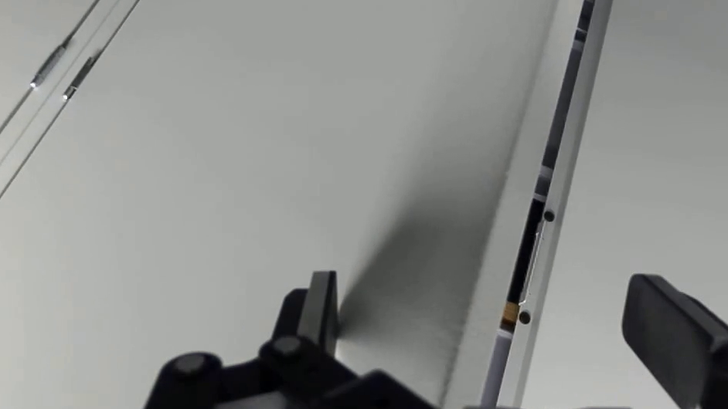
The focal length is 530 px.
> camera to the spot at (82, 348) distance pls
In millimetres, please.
Approximately 533 mm.
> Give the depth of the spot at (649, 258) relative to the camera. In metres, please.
The spot at (649, 258) sits about 0.705 m away.
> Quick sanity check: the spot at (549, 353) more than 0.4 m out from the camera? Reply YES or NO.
YES
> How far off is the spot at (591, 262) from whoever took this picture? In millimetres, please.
Close to 690 mm.
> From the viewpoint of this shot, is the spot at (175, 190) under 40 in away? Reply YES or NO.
YES
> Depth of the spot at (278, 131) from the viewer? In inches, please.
The depth is 24.1 in.
